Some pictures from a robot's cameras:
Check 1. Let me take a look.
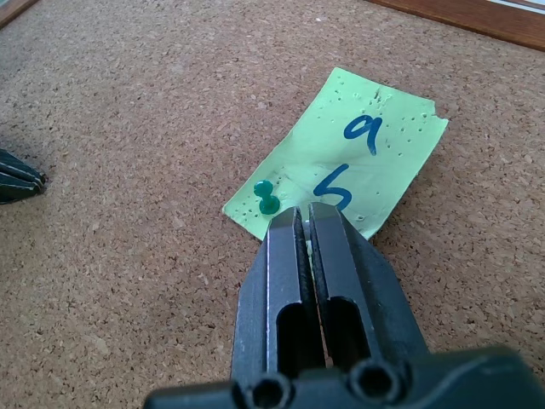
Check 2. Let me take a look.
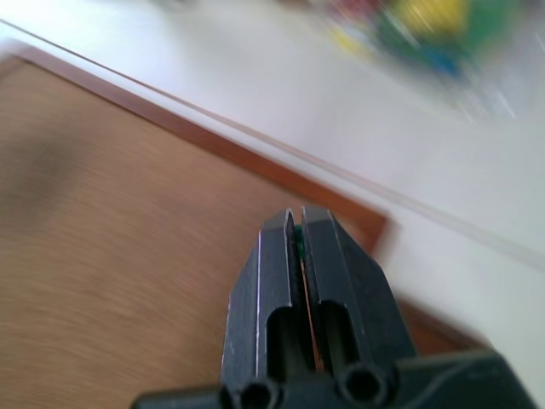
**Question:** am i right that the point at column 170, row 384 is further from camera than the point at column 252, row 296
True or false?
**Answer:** true

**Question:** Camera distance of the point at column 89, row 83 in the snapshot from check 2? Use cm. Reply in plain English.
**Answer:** The point at column 89, row 83 in the snapshot from check 2 lies at roughly 29.2 cm from the camera.

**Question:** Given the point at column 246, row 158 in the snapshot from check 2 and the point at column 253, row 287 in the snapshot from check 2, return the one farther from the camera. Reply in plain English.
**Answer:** From the camera's viewpoint, the farther of the point at column 246, row 158 in the snapshot from check 2 and the point at column 253, row 287 in the snapshot from check 2 is the point at column 246, row 158 in the snapshot from check 2.

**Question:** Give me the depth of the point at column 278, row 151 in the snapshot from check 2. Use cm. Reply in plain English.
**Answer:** Measured from the camera, the point at column 278, row 151 in the snapshot from check 2 is 27.9 cm away.

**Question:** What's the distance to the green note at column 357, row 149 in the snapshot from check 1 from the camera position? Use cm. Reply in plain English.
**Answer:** The green note at column 357, row 149 in the snapshot from check 1 is at a depth of 13.5 cm.

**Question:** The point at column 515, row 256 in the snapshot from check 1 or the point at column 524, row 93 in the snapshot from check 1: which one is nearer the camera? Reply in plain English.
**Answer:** In the depth comparison of the point at column 515, row 256 in the snapshot from check 1 and the point at column 524, row 93 in the snapshot from check 1, the closer one is the point at column 515, row 256 in the snapshot from check 1.

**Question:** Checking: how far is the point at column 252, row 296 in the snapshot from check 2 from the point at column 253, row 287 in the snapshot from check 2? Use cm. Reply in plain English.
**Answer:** The point at column 252, row 296 in the snapshot from check 2 and the point at column 253, row 287 in the snapshot from check 2 are 0.2 cm apart.

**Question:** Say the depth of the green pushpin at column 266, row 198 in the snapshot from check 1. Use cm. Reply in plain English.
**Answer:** The scene depth at the green pushpin at column 266, row 198 in the snapshot from check 1 is 12.5 cm.

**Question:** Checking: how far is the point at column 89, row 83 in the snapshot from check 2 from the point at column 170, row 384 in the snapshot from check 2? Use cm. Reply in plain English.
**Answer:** The direct distance between the point at column 89, row 83 in the snapshot from check 2 and the point at column 170, row 384 in the snapshot from check 2 works out to 25.5 cm.

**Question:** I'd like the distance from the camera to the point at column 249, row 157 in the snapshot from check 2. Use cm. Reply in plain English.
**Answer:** The point at column 249, row 157 in the snapshot from check 2 is at a depth of 26.6 cm.

